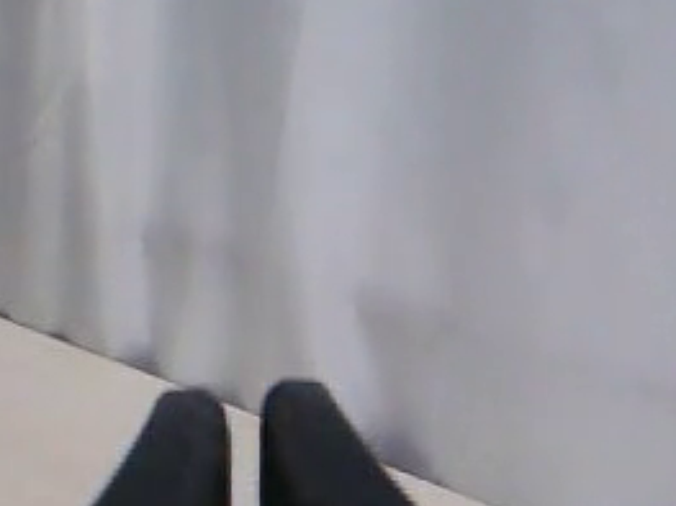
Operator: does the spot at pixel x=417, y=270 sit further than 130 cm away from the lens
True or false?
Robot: false
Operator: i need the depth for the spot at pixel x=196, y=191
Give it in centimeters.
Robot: approximately 86.7 cm
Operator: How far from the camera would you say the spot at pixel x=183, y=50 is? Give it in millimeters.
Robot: approximately 836 mm
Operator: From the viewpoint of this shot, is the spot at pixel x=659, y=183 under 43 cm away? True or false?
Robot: false
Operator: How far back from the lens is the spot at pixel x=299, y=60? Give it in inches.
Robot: approximately 31.3 in
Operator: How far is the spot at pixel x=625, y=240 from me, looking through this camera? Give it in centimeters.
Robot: approximately 74.5 cm
